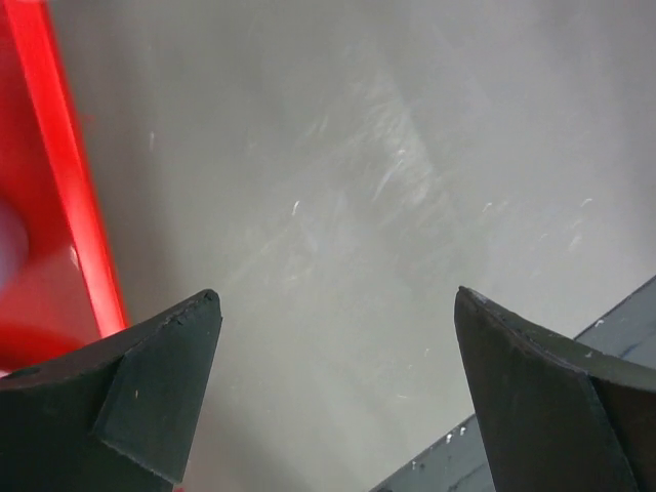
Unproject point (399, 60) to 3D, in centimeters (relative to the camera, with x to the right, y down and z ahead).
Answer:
(4.8, -13.5, 29.0)

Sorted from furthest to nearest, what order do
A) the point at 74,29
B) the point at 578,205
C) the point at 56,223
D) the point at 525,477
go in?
1. the point at 578,205
2. the point at 56,223
3. the point at 74,29
4. the point at 525,477

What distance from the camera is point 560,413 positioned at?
7.8 centimetres

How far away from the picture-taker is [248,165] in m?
0.280

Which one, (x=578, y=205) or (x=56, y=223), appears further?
(x=578, y=205)

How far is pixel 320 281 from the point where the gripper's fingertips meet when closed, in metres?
0.171

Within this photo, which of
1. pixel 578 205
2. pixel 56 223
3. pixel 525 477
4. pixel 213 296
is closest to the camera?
pixel 525 477

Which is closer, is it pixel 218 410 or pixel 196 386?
pixel 196 386

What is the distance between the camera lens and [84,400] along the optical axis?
0.071 m

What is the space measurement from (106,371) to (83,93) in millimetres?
228

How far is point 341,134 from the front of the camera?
0.960 ft

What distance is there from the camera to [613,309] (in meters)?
0.426

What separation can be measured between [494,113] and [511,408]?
0.281 meters

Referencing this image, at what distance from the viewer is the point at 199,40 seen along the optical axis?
250 mm

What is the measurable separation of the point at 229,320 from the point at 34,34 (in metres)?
0.212

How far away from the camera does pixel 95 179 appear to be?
0.840ft

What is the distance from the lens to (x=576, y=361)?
0.265ft

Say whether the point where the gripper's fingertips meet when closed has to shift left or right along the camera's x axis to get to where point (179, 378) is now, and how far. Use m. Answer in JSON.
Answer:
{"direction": "left", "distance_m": 0.044}

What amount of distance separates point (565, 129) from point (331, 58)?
21.6cm

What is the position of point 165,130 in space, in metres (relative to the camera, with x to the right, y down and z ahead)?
(-0.109, -0.076, 0.260)

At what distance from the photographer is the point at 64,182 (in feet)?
0.790

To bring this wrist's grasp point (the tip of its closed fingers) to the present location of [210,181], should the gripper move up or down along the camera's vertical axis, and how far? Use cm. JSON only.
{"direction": "up", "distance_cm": 6.4}

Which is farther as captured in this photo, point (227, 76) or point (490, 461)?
point (227, 76)

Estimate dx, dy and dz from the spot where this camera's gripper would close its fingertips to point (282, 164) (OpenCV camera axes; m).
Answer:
(-0.037, -0.078, 0.137)

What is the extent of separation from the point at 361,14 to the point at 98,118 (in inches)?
7.31

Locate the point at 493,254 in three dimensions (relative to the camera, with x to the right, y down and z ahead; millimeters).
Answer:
(145, 7, 360)

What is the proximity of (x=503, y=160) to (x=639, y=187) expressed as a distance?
0.537ft
